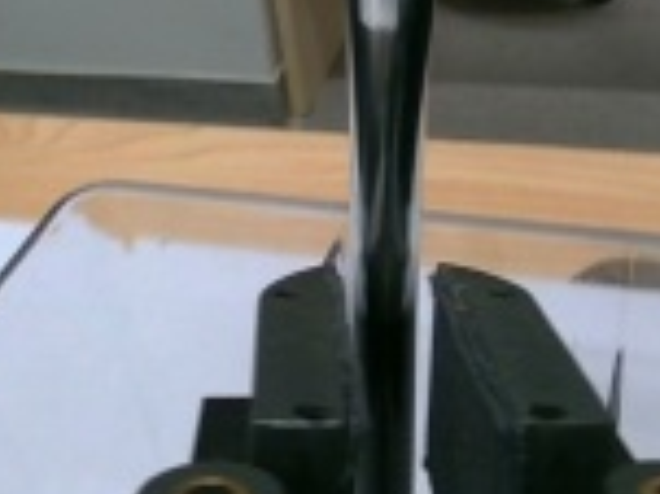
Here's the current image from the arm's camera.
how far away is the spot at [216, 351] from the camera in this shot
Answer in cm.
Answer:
approx. 26.1 centimetres
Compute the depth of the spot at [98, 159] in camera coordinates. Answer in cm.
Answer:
approx. 38.1 centimetres
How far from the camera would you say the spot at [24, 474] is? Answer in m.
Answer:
approx. 0.234 metres
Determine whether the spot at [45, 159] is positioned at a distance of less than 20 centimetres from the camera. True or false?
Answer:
false
